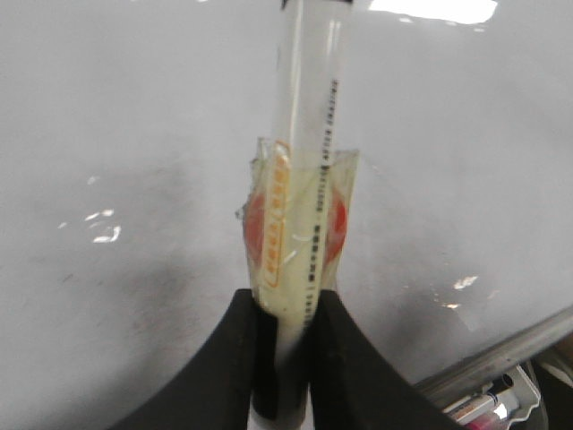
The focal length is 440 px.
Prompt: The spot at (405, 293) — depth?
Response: About 24.5 centimeters from the camera.

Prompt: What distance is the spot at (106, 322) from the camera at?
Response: 15.4 centimeters from the camera.

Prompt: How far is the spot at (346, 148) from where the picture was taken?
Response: 21.8 centimeters, roughly.

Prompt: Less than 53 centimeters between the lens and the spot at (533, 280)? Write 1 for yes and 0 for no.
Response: 1

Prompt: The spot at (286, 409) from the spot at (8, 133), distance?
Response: I get 11.6 centimeters.

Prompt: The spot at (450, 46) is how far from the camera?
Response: It's 26.4 centimeters away.

